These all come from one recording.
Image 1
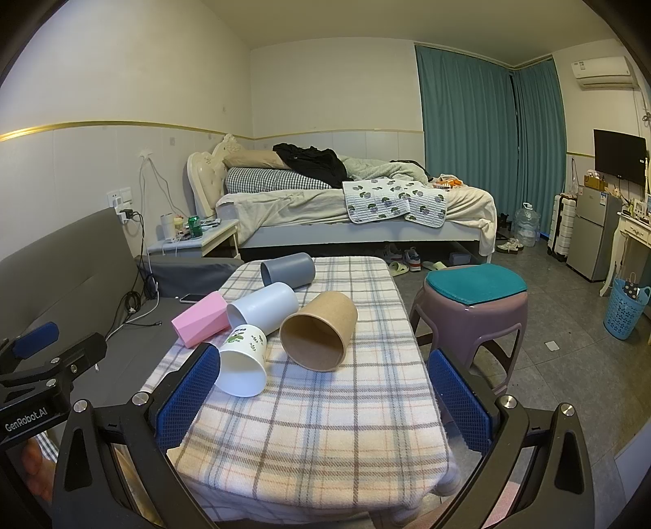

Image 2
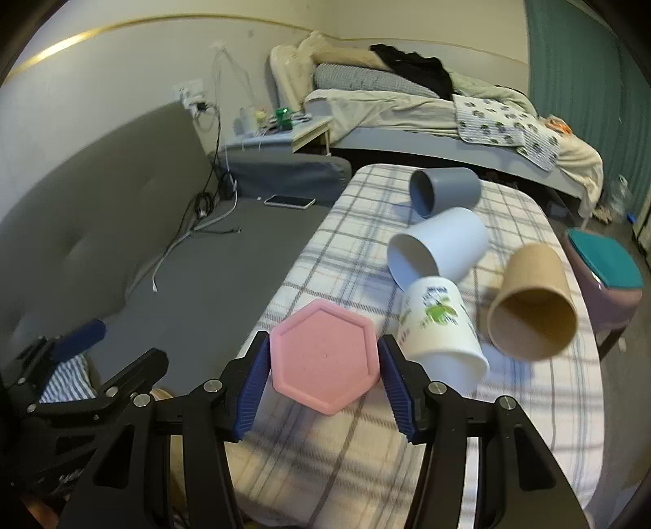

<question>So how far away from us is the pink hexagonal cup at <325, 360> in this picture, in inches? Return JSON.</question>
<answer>{"result_in": 3.9}</answer>
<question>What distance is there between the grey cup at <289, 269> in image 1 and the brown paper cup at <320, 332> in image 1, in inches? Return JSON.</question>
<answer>{"result_in": 6.5}</answer>
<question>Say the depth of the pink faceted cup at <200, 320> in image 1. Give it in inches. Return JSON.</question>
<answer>{"result_in": 14.0}</answer>
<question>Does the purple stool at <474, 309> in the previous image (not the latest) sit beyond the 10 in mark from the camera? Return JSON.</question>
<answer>{"result": true}</answer>
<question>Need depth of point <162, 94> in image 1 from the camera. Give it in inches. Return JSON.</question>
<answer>{"result_in": 40.4}</answer>
